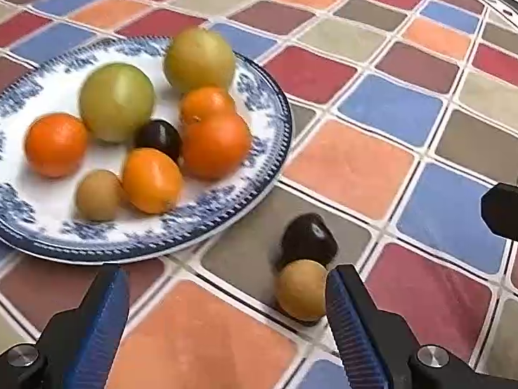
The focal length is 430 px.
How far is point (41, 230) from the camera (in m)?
0.21
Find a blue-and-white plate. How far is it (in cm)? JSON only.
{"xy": [30, 211], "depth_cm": 22.3}
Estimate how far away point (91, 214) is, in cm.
21.6
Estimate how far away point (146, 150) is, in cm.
22.7
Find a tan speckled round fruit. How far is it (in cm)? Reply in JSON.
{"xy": [300, 287], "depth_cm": 17.7}
